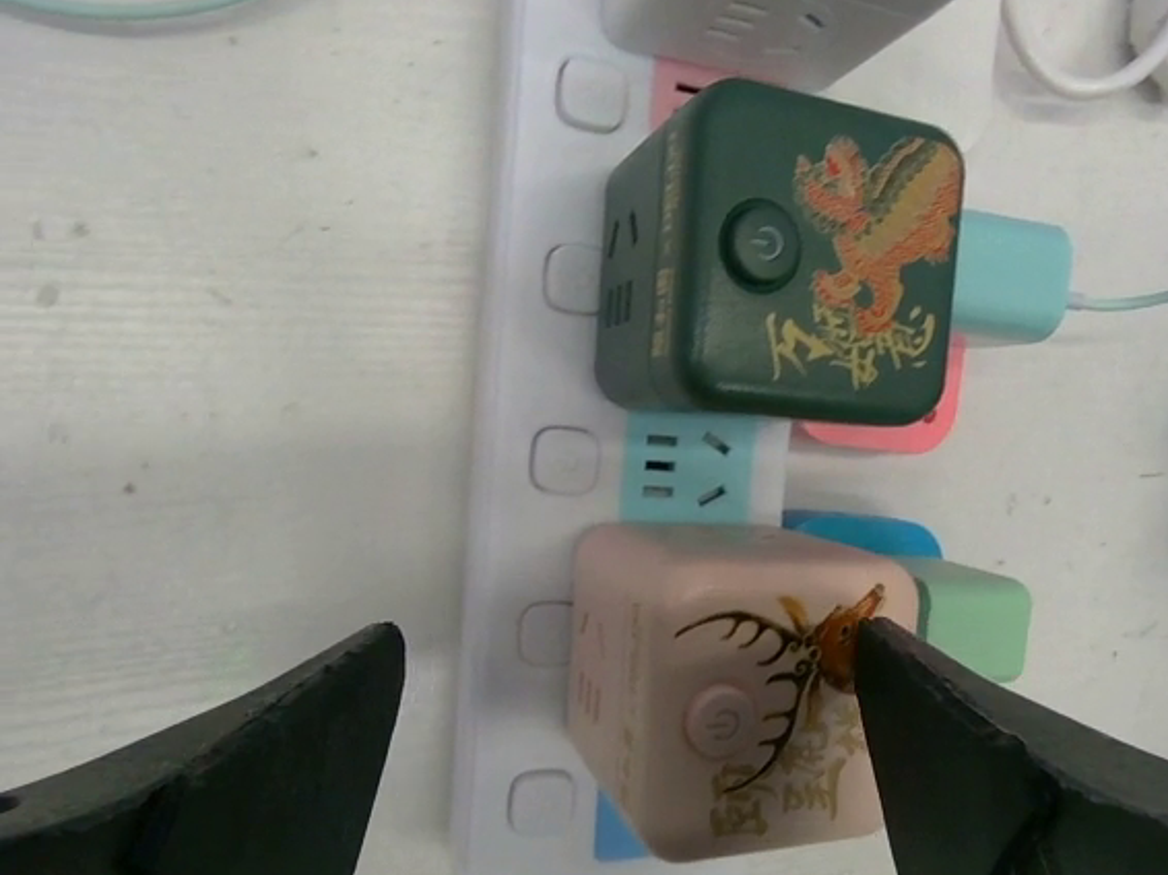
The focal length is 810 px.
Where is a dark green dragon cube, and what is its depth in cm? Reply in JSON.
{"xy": [776, 265], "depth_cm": 13.5}
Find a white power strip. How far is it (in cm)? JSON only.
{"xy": [574, 95], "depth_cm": 17.6}
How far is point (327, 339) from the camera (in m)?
0.194
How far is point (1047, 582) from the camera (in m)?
0.277
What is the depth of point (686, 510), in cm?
19.7
